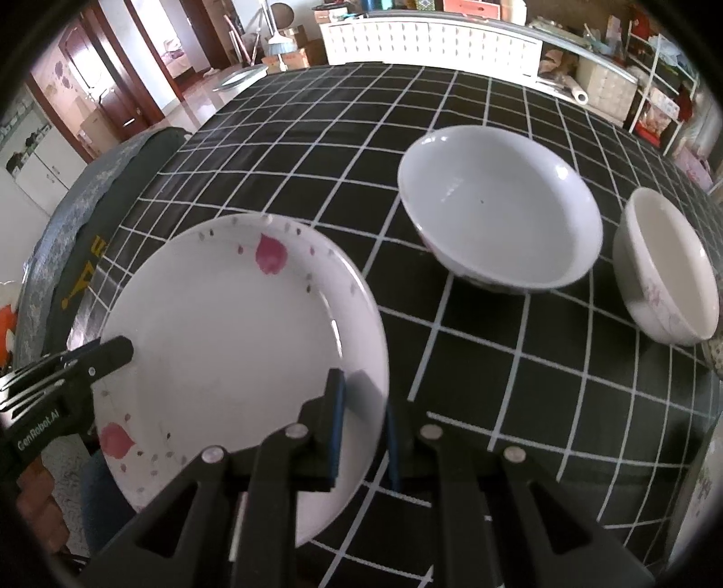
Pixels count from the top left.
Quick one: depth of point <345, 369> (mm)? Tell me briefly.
Around 119 mm.
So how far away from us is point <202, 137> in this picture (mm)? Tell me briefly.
300 mm.
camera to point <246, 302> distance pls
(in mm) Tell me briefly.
145 mm or so.
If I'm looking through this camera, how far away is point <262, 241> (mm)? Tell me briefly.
About 142 mm.
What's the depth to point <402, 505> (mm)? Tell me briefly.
116 mm.
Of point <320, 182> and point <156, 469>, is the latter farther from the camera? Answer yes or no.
No.
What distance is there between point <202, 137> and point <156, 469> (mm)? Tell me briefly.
Estimated: 411 mm.
